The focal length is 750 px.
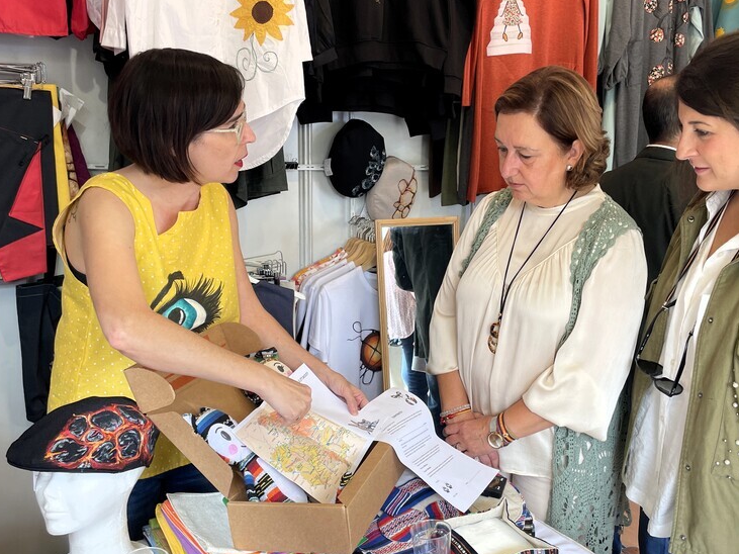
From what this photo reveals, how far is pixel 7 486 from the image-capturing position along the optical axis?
254 centimetres

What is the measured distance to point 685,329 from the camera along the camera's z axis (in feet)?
4.69

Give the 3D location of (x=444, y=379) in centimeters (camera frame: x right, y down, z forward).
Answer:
(19, 27, 192)

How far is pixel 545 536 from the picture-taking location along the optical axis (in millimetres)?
1425

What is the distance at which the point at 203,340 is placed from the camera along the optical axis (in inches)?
51.1

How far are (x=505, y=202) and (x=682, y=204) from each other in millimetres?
425

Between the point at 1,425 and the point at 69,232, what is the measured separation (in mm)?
1348

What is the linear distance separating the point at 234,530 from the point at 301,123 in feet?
6.67

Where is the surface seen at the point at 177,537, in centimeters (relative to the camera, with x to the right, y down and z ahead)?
(-33, 45, 130)

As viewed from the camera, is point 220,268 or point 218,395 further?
point 220,268

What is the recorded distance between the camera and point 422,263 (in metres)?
3.07

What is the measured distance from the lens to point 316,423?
1.37 m

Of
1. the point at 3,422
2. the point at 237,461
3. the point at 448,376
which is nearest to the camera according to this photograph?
the point at 237,461

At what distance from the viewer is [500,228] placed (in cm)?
186

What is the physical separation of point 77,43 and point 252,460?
1806 millimetres

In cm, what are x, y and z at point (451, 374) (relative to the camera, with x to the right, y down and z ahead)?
(21, 25, 191)

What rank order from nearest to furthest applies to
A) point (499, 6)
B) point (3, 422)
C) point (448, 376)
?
point (448, 376) < point (3, 422) < point (499, 6)

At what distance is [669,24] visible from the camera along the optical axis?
10.7 ft

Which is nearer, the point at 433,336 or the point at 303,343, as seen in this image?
the point at 433,336

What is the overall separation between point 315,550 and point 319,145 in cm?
217

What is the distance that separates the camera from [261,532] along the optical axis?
47.6 inches

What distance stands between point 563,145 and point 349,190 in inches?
58.0

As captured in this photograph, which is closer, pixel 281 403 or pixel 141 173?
pixel 281 403
